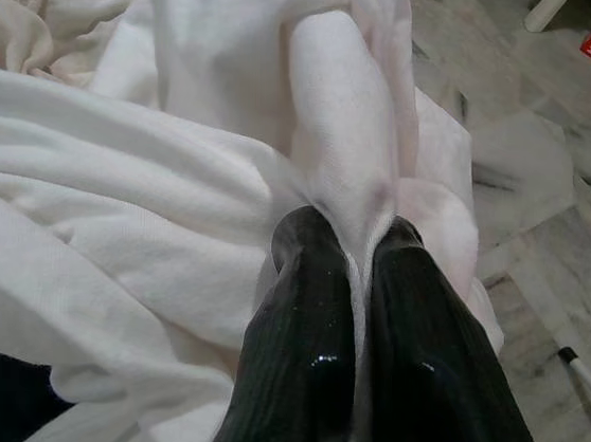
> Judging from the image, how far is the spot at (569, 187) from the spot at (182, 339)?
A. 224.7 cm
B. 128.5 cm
B.
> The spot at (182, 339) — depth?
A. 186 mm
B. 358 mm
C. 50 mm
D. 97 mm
D.
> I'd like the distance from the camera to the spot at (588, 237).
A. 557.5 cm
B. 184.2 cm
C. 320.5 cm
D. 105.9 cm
D.
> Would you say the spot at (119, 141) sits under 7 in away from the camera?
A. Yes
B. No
A.
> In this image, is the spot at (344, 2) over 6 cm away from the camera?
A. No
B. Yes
B.
